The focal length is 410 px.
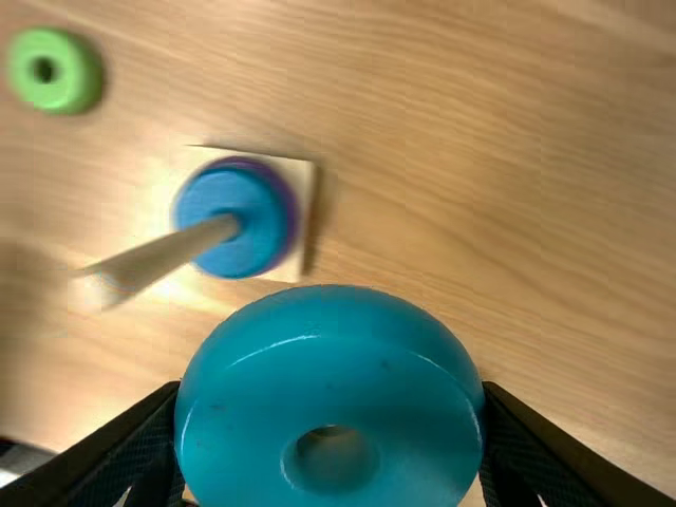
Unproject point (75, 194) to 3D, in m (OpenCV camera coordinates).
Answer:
(-0.188, -0.044, 0.298)

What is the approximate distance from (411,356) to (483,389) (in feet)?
0.073

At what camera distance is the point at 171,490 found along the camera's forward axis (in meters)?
0.083

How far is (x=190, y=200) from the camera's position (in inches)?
9.28

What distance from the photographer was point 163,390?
0.086m

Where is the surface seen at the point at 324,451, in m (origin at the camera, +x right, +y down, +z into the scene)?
(-0.001, 0.043, 0.090)

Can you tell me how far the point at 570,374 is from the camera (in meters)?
0.313

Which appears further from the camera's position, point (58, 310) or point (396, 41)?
point (58, 310)

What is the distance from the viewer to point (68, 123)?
11.26 inches

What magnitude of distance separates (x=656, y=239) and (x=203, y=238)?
30.4 cm

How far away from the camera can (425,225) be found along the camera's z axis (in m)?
0.291

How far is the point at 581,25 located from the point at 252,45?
0.689 ft

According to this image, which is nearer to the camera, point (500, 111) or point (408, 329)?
point (408, 329)

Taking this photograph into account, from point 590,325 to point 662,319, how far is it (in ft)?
0.169

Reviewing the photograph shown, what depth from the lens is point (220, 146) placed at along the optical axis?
0.285 metres

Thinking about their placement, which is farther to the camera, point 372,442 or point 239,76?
point 239,76

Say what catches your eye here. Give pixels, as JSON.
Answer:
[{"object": "light blue ring", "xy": [326, 369]}]

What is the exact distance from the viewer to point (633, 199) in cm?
28.0
